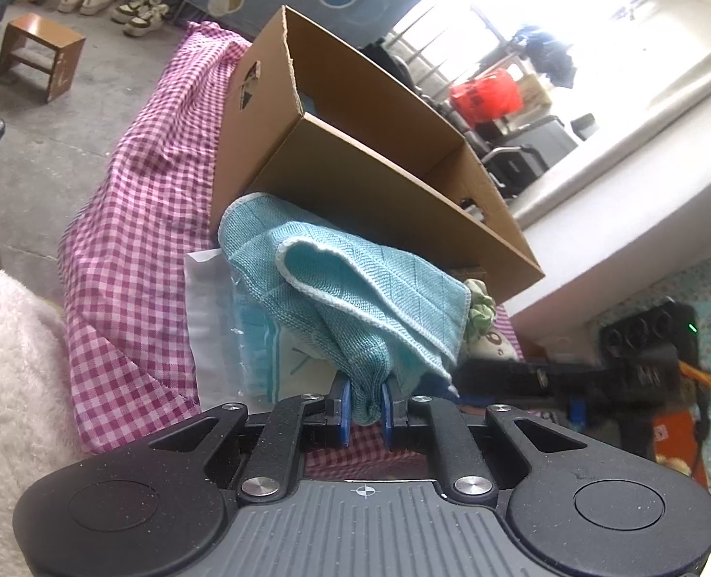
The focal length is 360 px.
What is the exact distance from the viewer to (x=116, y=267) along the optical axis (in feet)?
0.565

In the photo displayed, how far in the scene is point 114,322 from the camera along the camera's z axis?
157 millimetres

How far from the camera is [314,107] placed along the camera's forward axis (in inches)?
17.05

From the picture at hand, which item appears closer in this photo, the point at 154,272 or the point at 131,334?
the point at 131,334

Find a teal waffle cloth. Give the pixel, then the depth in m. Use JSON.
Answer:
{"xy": [346, 289], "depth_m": 0.148}

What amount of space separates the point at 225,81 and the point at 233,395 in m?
0.363

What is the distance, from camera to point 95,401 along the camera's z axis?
0.446 ft

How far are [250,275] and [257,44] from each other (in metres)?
0.310

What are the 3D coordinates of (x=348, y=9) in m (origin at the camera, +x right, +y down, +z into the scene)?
(-0.045, -1.309, 1.316)

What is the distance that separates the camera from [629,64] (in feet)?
4.372

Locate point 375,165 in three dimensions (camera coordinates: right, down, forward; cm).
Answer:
(1.2, -7.5, 21.1)

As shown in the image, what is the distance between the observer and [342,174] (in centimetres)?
21.3

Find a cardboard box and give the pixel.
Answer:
(366, 140)

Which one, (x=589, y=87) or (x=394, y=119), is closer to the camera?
(x=394, y=119)

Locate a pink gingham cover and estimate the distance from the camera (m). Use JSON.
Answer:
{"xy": [126, 251], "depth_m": 0.184}

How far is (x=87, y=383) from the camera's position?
137mm

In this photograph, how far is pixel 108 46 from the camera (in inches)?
34.02

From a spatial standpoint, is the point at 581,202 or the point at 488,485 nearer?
the point at 488,485

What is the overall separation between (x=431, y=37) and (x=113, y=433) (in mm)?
2029

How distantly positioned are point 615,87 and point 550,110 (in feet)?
1.538
